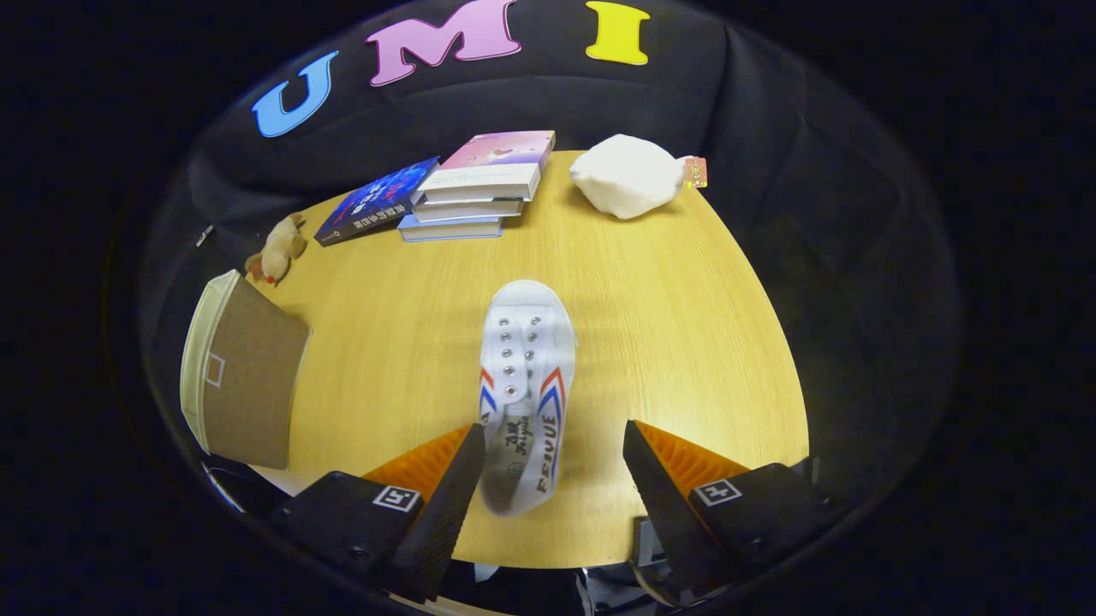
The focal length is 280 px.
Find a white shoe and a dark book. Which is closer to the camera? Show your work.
White shoe: at (522, 385), depth ≈ 21.5 cm
Dark book: at (372, 201), depth ≈ 37.7 cm
Comparison: 21.5 < 37.7
Answer: white shoe
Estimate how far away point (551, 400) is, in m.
0.208
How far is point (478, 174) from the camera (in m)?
0.323
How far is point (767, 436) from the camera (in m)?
0.206
